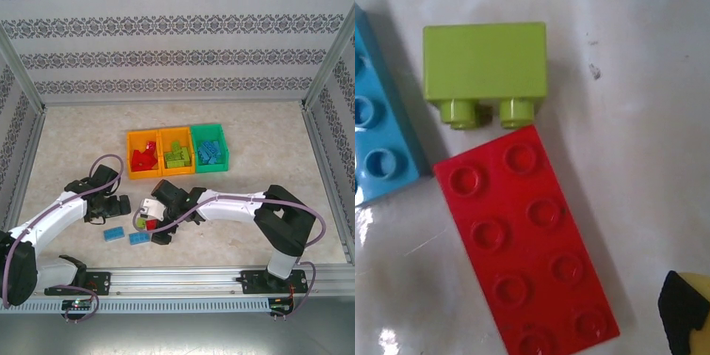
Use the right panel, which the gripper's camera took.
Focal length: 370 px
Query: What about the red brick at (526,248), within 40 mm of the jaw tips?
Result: yep
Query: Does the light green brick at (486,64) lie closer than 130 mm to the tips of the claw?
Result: yep
